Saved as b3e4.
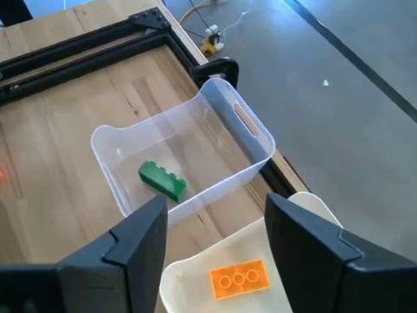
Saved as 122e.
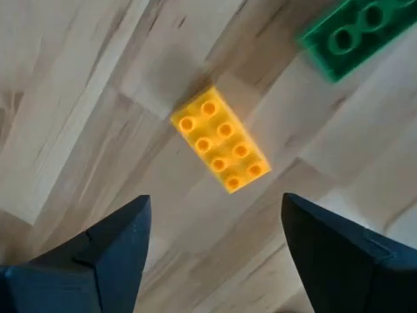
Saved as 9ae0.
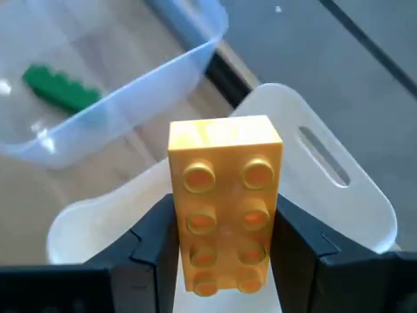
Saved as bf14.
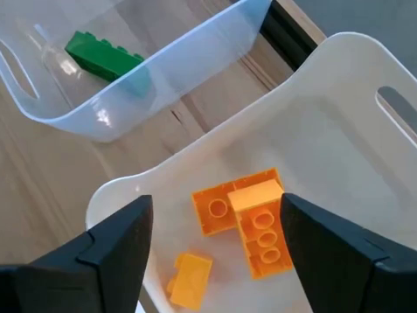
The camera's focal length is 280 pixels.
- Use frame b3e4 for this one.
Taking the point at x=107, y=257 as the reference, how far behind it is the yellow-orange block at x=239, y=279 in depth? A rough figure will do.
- 266 millimetres
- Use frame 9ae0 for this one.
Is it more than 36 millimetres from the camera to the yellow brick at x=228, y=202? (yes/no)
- Yes
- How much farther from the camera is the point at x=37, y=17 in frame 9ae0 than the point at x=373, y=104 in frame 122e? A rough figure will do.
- 104 millimetres
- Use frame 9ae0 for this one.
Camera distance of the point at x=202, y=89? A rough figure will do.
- 293 millimetres
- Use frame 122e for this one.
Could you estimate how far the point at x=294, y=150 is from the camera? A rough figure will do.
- 198 millimetres
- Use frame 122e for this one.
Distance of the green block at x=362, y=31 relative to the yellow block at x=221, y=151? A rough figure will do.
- 98 millimetres
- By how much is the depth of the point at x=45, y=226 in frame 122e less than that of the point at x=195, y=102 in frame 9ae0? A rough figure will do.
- 56 millimetres
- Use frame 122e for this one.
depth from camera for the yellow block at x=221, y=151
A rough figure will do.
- 178 millimetres
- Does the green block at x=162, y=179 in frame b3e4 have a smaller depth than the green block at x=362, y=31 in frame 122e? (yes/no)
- No
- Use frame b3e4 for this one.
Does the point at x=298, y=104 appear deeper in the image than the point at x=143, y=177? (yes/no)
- Yes
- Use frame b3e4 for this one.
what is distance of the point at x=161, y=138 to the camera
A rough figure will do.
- 431 millimetres
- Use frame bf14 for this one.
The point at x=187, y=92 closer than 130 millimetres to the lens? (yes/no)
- No
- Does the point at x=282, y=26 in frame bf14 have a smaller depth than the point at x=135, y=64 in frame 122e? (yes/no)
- No
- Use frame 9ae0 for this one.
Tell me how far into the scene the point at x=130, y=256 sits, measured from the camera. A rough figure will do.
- 61 millimetres
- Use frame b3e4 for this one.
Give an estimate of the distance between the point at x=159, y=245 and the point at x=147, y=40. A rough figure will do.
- 487 millimetres
